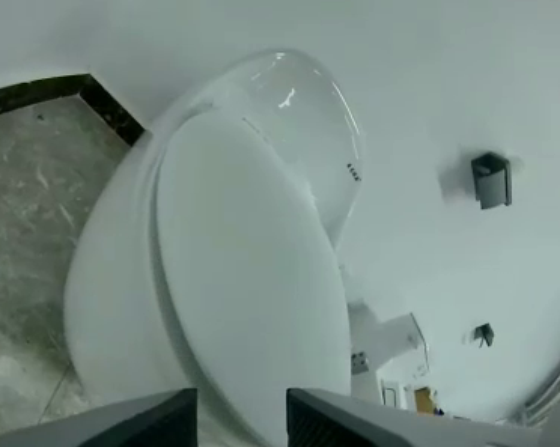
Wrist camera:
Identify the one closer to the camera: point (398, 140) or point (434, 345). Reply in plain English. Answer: Of the two, point (398, 140) and point (434, 345), the one nearest the camera is point (398, 140).
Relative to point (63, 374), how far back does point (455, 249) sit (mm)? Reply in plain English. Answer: With point (63, 374) set to zero depth, point (455, 249) sits at 699 millimetres.
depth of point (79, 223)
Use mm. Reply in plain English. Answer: The depth of point (79, 223) is 451 millimetres.
